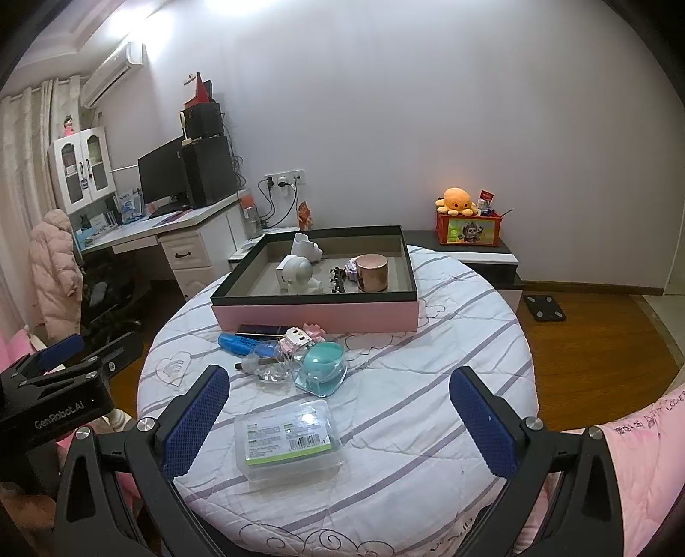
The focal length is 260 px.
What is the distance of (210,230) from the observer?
1187 millimetres

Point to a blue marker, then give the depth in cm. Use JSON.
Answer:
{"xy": [238, 344], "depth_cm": 32.4}

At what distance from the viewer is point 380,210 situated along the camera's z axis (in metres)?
1.427

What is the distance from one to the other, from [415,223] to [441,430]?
1.377 meters

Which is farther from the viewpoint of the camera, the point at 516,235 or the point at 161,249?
the point at 161,249

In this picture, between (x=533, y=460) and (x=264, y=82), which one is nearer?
(x=533, y=460)

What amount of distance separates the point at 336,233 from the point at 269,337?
0.865ft

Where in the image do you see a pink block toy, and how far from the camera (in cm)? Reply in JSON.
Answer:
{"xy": [300, 336], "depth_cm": 31.0}

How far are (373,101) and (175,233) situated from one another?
121.5 cm

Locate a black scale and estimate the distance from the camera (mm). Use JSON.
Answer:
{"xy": [544, 309], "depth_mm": 1279}

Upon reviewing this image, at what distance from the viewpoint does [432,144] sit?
116.5 cm

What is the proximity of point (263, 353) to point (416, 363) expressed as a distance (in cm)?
17.7

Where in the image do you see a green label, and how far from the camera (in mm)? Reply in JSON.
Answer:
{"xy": [288, 439], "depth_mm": 190}

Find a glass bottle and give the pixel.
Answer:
(268,364)

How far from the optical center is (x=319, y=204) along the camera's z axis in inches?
58.04

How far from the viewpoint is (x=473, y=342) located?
290 mm

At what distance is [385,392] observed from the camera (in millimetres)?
255

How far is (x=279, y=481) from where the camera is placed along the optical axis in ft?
0.595

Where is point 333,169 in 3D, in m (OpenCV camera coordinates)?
(-0.023, -0.685, 1.347)

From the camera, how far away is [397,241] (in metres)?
0.499

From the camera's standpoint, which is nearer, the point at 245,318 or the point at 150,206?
the point at 245,318

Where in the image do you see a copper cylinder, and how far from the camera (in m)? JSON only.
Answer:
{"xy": [373, 272], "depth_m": 0.366}

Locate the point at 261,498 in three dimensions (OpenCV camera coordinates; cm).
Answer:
(-6.4, 17.3, 16.7)
